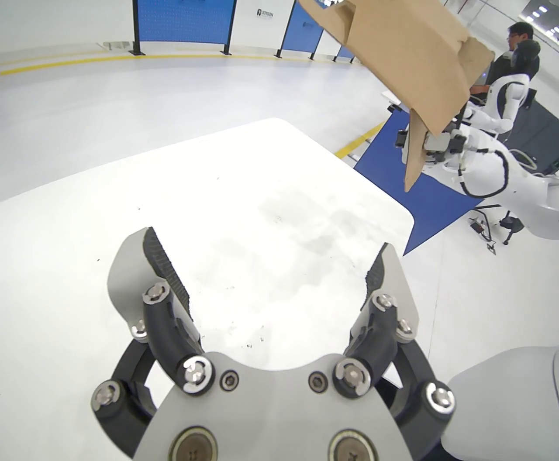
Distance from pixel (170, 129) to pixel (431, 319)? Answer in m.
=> about 2.384 m
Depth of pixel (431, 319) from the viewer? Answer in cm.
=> about 135.7 cm
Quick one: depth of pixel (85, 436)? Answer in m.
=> about 0.187 m
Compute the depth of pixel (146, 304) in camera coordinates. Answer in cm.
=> about 8.1 cm
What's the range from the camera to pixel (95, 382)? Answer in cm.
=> about 21.8 cm
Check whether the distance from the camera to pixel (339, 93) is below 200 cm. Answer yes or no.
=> no
